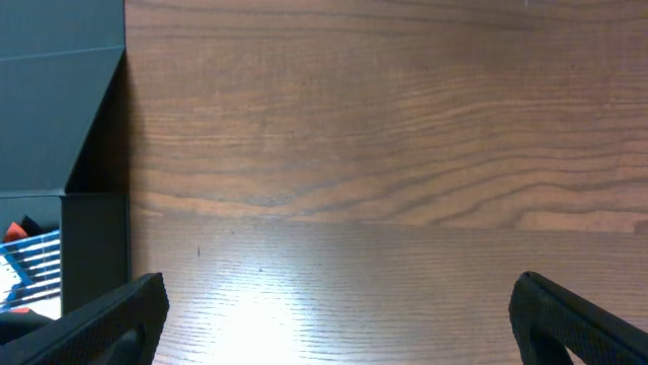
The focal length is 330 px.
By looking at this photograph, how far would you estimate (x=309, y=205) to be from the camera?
340 mm

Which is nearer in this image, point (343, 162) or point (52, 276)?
point (343, 162)

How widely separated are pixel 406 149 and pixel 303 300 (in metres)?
0.19

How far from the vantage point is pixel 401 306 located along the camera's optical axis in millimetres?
326

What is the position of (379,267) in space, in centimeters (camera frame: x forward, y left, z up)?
(32.9, -5.8, -8.6)

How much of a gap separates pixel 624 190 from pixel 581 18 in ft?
0.54

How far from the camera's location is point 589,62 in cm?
30.6

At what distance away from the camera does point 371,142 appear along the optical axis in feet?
1.09

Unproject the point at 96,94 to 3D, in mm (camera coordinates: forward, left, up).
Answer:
(344, 237, 91)

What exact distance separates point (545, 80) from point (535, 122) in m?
0.04

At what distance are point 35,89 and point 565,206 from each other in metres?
0.56

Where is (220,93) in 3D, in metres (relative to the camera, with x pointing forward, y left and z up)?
(0.355, 0.109, 0.094)

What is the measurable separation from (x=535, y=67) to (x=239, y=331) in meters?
0.40

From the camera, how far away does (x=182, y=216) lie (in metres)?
0.36

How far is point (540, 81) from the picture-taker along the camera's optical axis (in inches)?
12.26

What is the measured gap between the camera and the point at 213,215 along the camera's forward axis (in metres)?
0.35

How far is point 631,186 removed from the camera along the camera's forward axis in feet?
0.98

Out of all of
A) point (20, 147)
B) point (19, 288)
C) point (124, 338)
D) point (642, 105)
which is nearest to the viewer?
point (124, 338)

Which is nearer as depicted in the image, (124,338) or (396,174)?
(124,338)

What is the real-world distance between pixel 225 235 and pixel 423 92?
25.3 cm

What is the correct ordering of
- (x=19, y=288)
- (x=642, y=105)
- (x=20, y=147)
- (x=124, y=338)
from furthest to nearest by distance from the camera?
(x=19, y=288) → (x=20, y=147) → (x=642, y=105) → (x=124, y=338)

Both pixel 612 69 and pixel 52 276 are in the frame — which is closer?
pixel 612 69

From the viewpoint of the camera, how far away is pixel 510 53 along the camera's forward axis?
12.41 inches
